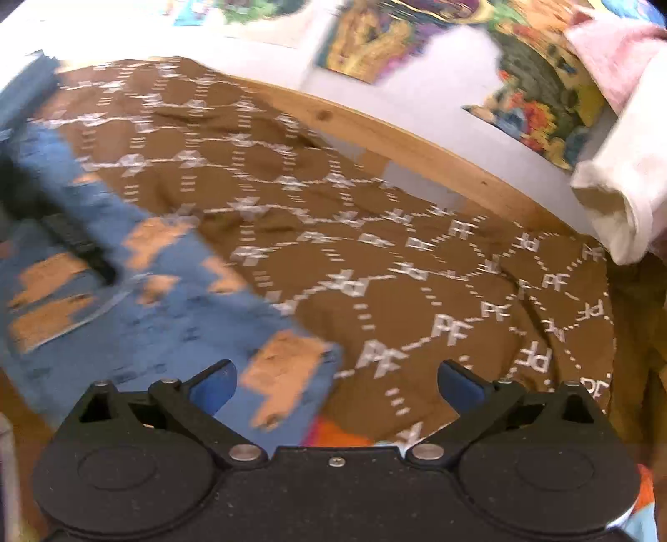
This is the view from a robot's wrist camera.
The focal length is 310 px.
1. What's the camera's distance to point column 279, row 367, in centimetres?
approx. 20.3 cm
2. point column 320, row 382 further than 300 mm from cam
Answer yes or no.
no
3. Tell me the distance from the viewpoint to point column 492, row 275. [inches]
approx. 13.7 in
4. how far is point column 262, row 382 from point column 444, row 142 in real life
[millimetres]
approx. 499 mm
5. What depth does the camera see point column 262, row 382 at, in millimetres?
approx. 192 mm
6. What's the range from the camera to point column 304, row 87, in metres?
approx. 0.508 m
